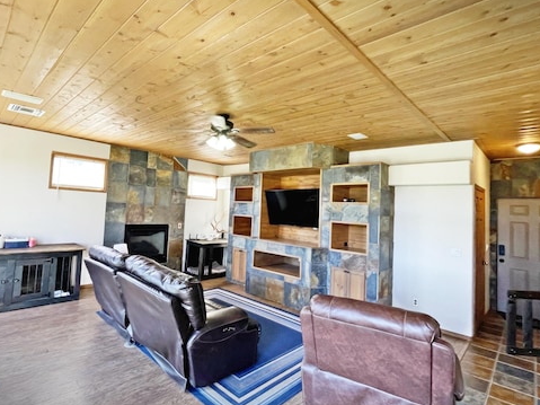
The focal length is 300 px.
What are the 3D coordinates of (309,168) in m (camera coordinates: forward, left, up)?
(5.20, -0.64, 0.60)

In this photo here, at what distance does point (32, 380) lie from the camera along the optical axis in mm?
2450

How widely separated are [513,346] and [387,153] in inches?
117

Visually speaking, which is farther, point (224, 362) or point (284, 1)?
point (224, 362)

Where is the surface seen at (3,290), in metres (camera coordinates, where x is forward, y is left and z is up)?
(3.87, 3.81, -1.25)

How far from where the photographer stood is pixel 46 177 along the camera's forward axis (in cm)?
479

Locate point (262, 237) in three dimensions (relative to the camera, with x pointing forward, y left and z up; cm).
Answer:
(583, 20, -67)

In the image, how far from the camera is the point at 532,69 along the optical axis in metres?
2.36

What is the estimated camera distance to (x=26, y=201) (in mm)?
4581

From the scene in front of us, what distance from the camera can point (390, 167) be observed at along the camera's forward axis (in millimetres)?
4952

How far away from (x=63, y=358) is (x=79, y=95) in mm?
2791

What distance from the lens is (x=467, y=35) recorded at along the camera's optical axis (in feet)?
6.41

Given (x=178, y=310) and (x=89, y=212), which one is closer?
(x=178, y=310)

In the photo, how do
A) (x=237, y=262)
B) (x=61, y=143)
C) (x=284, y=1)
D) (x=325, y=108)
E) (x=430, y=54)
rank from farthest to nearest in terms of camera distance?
(x=237, y=262), (x=61, y=143), (x=325, y=108), (x=430, y=54), (x=284, y=1)

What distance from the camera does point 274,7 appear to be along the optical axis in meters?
1.66

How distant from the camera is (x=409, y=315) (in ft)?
6.35

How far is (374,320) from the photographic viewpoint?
1968 mm

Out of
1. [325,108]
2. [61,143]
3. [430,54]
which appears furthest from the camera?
[61,143]

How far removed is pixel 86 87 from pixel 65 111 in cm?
108

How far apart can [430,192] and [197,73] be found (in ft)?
12.8

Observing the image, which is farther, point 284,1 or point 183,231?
point 183,231

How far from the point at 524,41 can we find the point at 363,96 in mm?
1203

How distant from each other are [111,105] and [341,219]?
3753 millimetres
